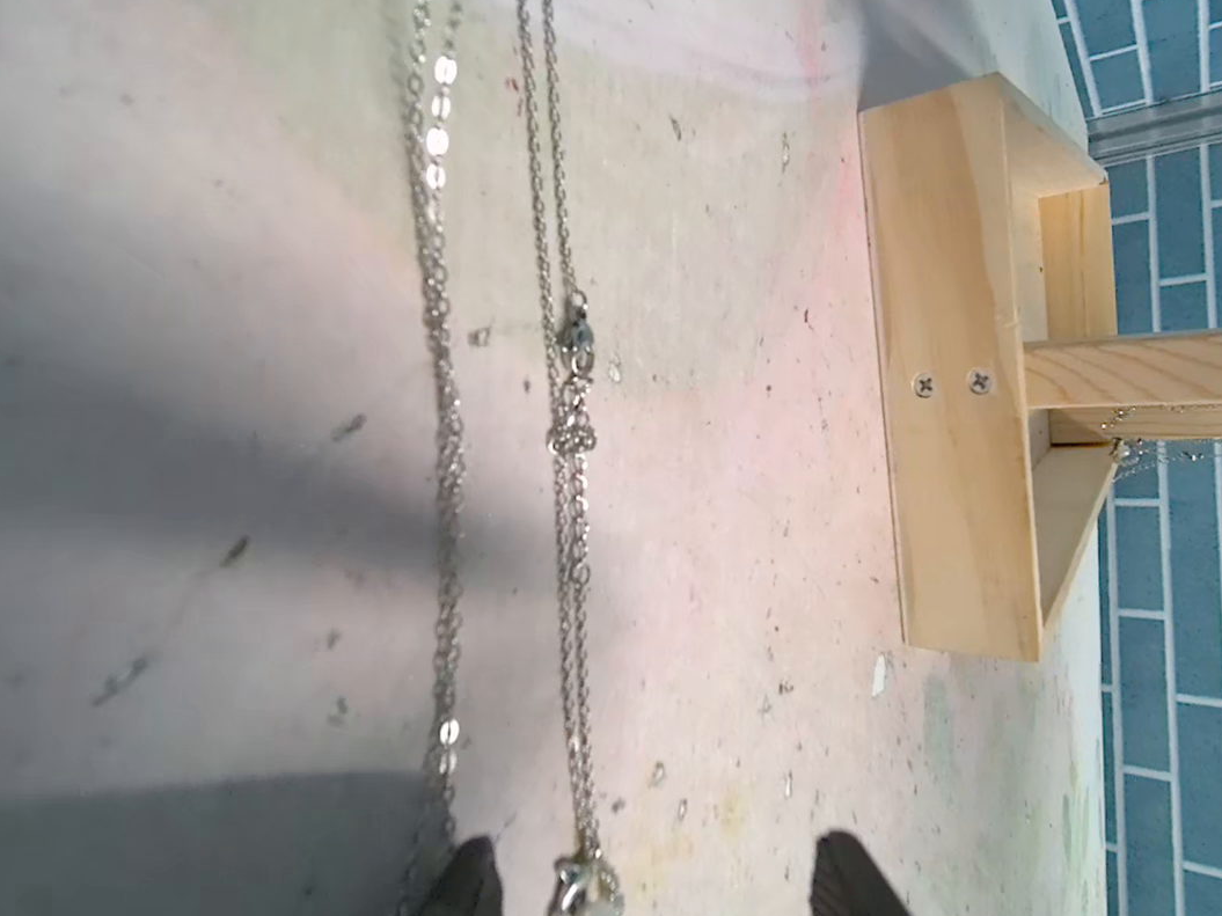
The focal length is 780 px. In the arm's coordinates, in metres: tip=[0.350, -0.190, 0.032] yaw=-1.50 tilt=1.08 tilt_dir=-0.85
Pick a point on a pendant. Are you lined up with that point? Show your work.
Pendant: pixel (585, 902)
Spot straight below the gripper: (525, 806)
Gap right in the picture ≈ 0.012 m
Gap up in the picture ≈ -0.017 m
Picture right, in the arm's axes = (cos(yaw), sin(yaw)) = (cos(-1.50), sin(-1.50)) = (0.071, -0.997)
Picture up, in the arm's axes = (-sin(yaw), cos(yaw)) = (0.997, 0.071)
Move = gap right × picture right + gap up × picture up = 0.012 × (0.071, -0.997) + (-0.017) × (0.997, 0.071) = (-0.016, -0.013) m
New position = tip + move = (0.350, -0.190) + (-0.016, -0.013) = (0.334, -0.203) m
Distance to move = √((-0.016)² + (-0.013)²) = 0.021 m
Lined up (within 0.02 m)? 0.021 ≥ 0.02, so no
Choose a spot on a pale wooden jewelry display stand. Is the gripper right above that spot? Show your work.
Pale wooden jewelry display stand: pixel (1018, 391)
Spot straight below the gripper: (525, 806)
Gap right in the picture ≈ 0.146 m
Gap up in the picture ≈ 0.063 m
Picture right, in the arm's axes = (cos(yaw), sin(yaw)) = (cos(-1.50), sin(-1.50)) = (0.071, -0.997)
Picture up, in the arm's axes = (-sin(yaw), cos(yaw)) = (0.997, 0.071)
Move = gap right × picture right + gap up × picture up = 0.146 × (0.071, -0.997) + 0.063 × (0.997, 0.071) = (0.073, -0.141) m
New position = tip + move = (0.350, -0.190) + (0.073, -0.141) = (0.423, -0.331) m
Distance to move = √(0.073² + (-0.141)²) = 0.159 m
Lined up (within 0.02 m)? 0.159 ≥ 0.02, so no
